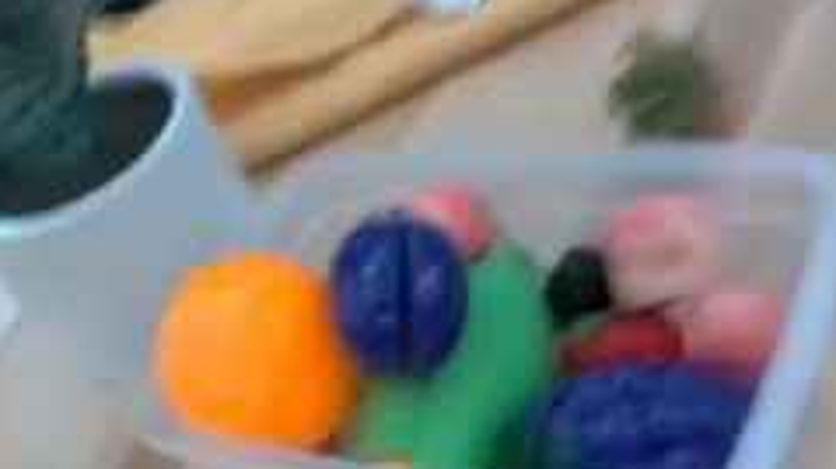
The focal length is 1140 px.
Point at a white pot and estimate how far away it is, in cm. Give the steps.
Pixel: (85, 257)
Edge pixels: (15, 297), (222, 141)
Apparent size = √((222 − 15)² + (297 − 141)²) = 259 px
Physical size ≈ 8.7 cm
Depth = focal length × physical size ÷ apparent size = 1140 × 8.7 ÷ 259 = 38.3 cm
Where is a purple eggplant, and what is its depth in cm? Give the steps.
Pixel: (397, 264)
Edge pixels: (398, 215), (398, 376)
Apparent size = 376 − 215 = 161 px
Physical size ≈ 3.9 cm
Depth = focal length × physical size ÷ apparent size = 1140 × 3.9 ÷ 161 = 27.6 cm
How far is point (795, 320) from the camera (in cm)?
24.8
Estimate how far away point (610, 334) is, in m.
0.289
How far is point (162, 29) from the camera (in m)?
0.579
